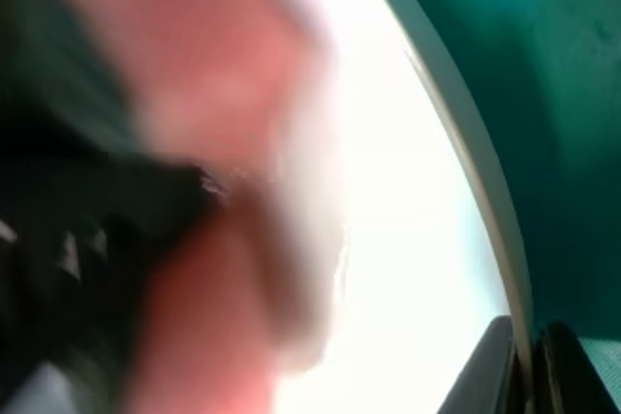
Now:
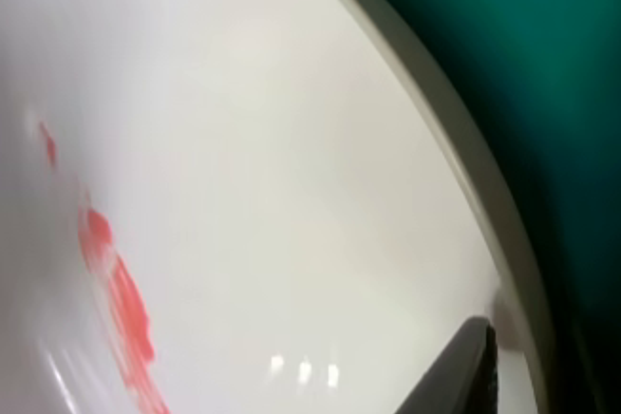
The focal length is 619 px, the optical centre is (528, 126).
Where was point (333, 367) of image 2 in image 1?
out of view
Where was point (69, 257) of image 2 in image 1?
hidden
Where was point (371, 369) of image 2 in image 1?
out of view
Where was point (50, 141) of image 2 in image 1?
hidden
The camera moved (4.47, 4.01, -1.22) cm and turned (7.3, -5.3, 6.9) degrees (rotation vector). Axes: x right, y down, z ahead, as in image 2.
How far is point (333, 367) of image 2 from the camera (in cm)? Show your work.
In image 1: out of view, so can't triangulate
Depth by eye ≈ 11.7 cm
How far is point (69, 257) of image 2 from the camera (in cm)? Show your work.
In image 1: hidden, so can't triangulate
Depth by eye ≈ 15.6 cm
